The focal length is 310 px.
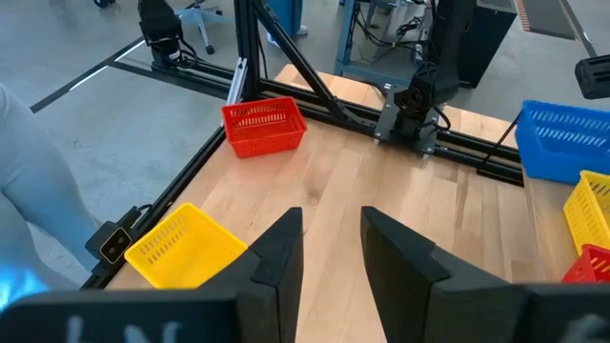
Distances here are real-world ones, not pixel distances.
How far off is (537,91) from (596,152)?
8.015 feet

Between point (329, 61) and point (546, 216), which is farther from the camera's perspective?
point (329, 61)

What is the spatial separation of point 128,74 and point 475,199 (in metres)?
2.536

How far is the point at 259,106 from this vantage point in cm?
66.0

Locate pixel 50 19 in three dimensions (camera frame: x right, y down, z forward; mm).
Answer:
(-2412, -1430, 2906)

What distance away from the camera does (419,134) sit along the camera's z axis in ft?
2.138

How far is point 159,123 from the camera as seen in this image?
1.964 metres

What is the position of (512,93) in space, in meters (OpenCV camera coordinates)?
(1.638, -0.584, 2.367)

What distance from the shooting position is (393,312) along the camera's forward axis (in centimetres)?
8.4

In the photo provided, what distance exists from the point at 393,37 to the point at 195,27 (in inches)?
76.11

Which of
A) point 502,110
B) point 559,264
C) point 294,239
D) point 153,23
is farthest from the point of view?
point 502,110

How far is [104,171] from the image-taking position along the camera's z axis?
5.478 feet

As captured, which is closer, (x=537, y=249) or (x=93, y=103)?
(x=537, y=249)

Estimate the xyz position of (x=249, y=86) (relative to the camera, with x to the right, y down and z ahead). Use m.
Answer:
(-0.126, -0.195, 0.723)

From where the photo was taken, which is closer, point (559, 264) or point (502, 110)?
point (559, 264)

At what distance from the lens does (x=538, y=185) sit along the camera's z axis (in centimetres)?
42.0

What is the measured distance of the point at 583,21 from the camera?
3399 mm

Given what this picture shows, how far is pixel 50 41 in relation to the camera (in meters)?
2.638

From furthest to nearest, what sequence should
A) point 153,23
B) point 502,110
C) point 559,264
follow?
point 502,110 → point 153,23 → point 559,264

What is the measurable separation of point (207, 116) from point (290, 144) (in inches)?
61.45

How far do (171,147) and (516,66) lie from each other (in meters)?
2.897

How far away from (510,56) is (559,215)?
304.6 cm

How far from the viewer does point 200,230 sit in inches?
19.07
